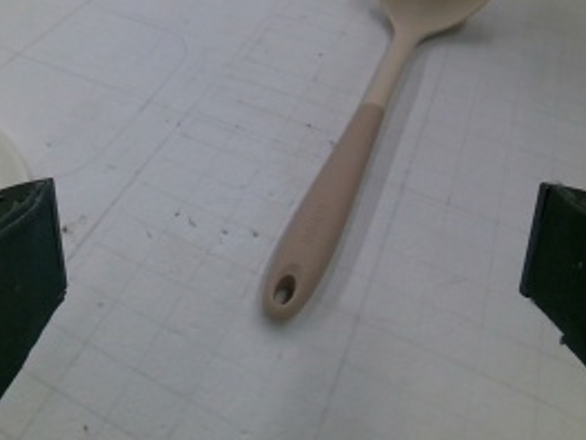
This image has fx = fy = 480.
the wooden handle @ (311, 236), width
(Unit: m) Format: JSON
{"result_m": 0.020}
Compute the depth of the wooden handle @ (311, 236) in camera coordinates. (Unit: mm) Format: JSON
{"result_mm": 213}
